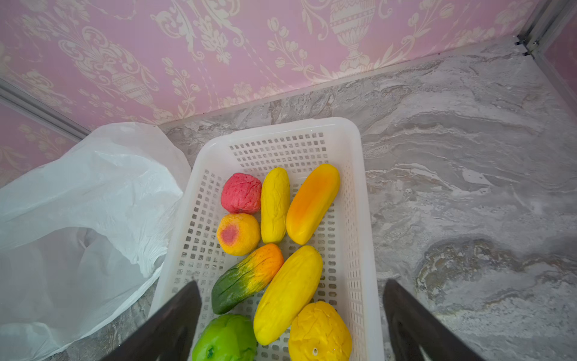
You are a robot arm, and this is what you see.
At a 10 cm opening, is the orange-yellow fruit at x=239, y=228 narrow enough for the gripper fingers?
yep
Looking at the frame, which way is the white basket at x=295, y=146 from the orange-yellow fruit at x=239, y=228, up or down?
up
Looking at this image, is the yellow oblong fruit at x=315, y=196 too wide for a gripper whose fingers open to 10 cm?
nope
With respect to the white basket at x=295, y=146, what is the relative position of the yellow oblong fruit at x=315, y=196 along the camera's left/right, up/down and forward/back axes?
3.0 cm to the right / 7.4 cm down / 2.1 cm back
